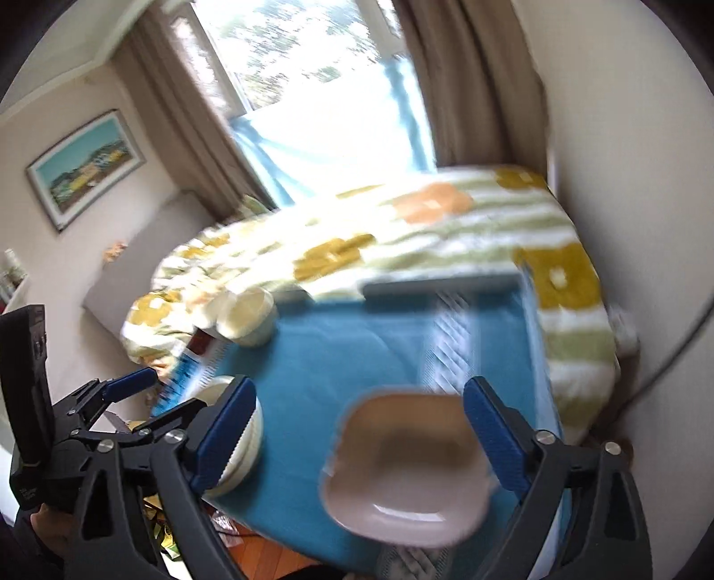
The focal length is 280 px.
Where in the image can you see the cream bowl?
(248,317)

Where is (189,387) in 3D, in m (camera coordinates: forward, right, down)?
(0.461, -0.338, 0.167)

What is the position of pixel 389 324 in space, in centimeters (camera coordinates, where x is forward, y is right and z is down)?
(40.0, 4.7, 2.9)

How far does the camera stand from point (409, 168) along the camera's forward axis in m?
1.370

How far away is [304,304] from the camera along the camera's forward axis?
19.67 inches

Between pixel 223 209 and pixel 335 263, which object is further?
pixel 223 209

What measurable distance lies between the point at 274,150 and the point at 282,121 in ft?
0.657

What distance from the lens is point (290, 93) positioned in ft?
3.889

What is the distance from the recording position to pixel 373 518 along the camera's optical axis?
205mm

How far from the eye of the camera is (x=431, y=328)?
1.196 ft

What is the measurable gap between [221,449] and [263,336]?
39.5cm

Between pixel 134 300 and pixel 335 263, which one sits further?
pixel 134 300

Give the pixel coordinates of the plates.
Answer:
(243, 446)

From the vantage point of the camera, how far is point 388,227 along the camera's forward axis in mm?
922

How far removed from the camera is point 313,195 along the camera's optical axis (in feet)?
5.362

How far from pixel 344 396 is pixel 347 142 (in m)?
1.425

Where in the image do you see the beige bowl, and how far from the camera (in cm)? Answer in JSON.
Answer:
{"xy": [402, 464], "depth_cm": 24.4}

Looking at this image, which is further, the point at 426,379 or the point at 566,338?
the point at 566,338

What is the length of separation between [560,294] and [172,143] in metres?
2.130

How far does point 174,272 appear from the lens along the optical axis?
1216mm
